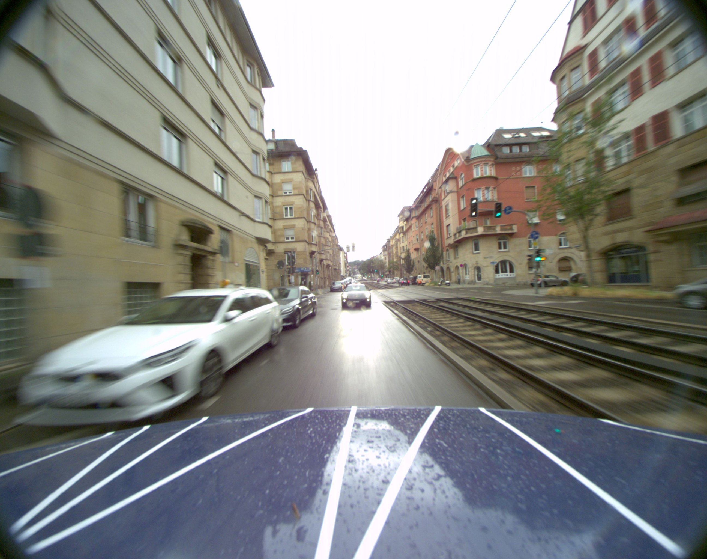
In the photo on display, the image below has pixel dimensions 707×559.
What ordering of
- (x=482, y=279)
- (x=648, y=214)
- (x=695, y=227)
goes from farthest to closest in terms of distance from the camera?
(x=482, y=279) → (x=648, y=214) → (x=695, y=227)

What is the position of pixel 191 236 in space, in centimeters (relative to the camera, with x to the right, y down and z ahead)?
(-706, -196, 1072)

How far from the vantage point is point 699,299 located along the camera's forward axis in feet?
28.0

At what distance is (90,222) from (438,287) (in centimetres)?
3483

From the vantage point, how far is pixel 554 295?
15.0 metres

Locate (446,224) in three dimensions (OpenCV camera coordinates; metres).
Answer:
(15.29, -9.63, 41.41)

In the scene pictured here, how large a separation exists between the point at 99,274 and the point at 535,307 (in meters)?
16.0

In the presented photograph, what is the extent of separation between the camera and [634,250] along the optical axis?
1488cm

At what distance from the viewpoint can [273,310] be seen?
6395mm

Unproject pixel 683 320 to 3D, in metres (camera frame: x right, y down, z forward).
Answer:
(10.37, 1.21, 7.83)

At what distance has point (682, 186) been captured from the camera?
11.1 m

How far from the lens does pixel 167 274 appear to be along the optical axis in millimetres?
8723

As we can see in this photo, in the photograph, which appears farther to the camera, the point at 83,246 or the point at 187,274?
the point at 187,274

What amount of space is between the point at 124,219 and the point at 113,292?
8.12ft

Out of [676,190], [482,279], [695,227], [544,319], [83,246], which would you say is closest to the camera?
[83,246]

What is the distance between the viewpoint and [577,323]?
7.93 metres

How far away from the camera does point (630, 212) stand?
1485cm

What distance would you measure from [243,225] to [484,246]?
30993mm

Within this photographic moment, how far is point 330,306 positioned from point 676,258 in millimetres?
18290

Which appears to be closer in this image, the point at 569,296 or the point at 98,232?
the point at 98,232

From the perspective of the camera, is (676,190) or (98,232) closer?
(98,232)

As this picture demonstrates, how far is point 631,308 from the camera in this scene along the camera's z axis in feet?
34.2

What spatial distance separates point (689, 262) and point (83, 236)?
23963 millimetres
